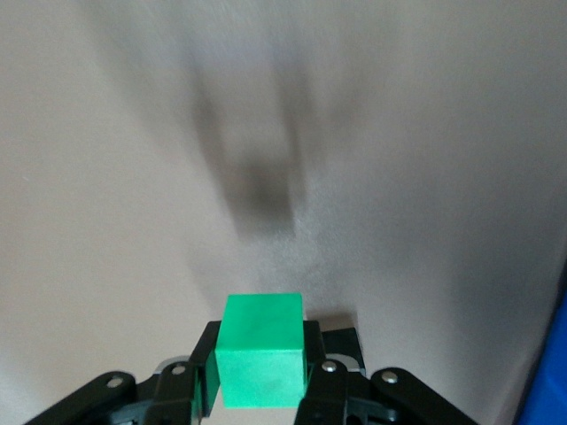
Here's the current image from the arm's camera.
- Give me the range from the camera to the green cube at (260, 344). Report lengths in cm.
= 13.0
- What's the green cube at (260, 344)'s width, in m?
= 0.033
